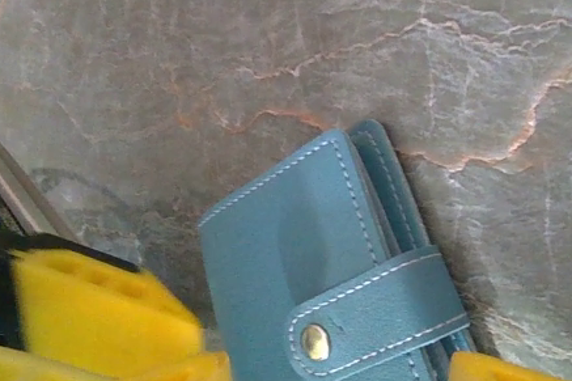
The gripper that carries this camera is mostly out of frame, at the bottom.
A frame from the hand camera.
The metal stud located at (314,338) lies roughly 4.1 centimetres from the fingertips.
